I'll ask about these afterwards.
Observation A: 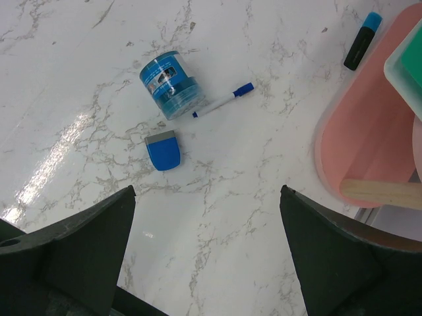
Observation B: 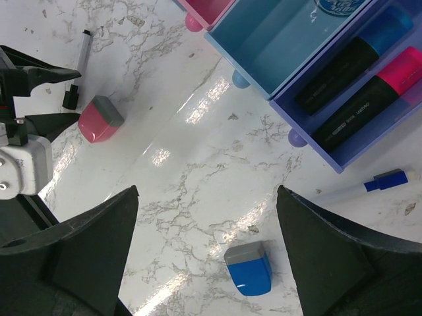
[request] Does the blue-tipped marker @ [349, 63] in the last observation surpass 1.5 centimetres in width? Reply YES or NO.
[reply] YES
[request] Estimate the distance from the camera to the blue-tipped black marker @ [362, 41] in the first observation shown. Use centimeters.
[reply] 43.8 centimetres
